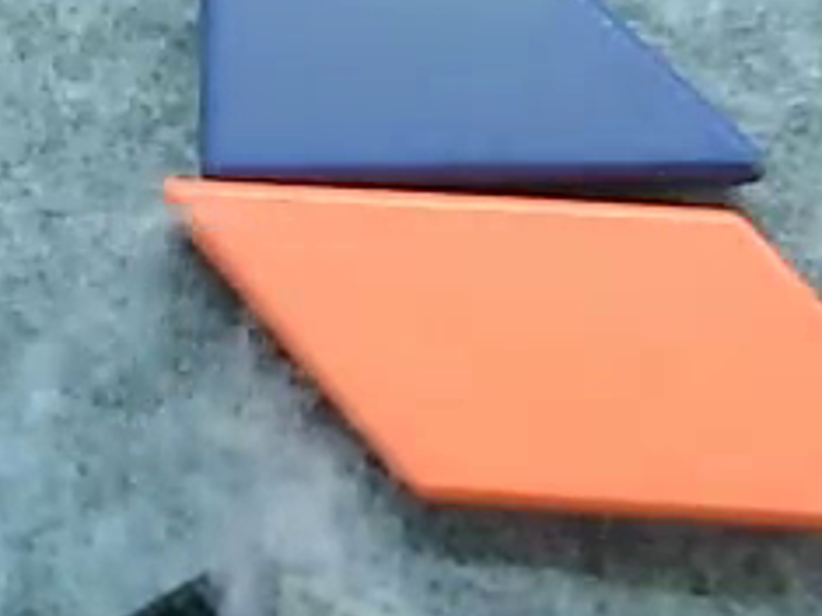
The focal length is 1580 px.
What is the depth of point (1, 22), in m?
0.141
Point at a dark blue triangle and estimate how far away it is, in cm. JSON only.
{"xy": [397, 36], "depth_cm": 13.0}
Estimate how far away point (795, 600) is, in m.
0.131
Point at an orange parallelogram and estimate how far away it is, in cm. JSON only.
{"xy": [526, 351], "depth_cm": 12.6}
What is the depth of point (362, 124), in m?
0.130
